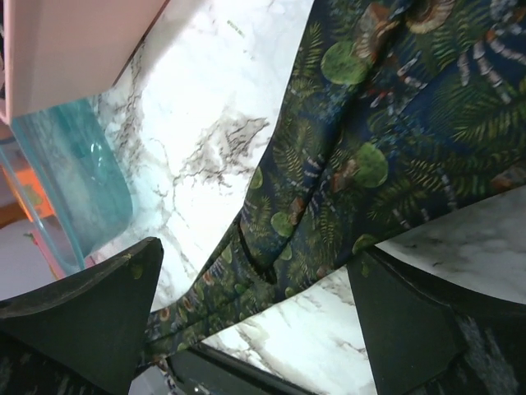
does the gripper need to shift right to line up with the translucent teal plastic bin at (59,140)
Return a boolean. false
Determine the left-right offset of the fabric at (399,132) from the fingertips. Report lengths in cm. 5.3 cm to the right, approximately.
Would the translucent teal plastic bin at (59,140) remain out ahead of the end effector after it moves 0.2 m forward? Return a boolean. false
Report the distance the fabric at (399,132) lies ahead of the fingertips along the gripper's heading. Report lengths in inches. Approx. 0.3 in.
